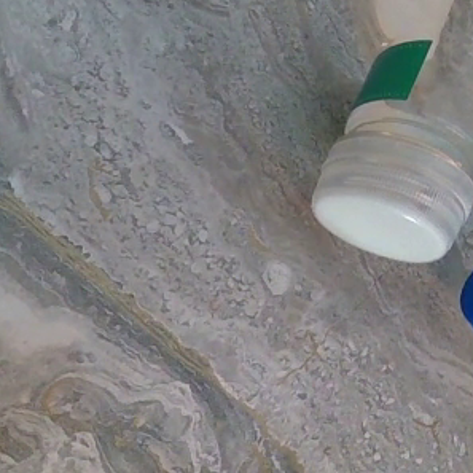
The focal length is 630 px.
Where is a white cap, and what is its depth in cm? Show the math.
Location: (394, 196)
Endpoints: (325, 162), (459, 229)
Size in the image = √((459 − 325)² + (229 − 162)²) = 150 px
Physical size ≈ 3.9 cm
Depth = focal length × physical size / size in the image = 630 × 3.9 / 150 = 16.4 cm
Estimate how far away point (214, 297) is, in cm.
18.5
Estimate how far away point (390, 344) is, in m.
0.217
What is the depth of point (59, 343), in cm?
16.5
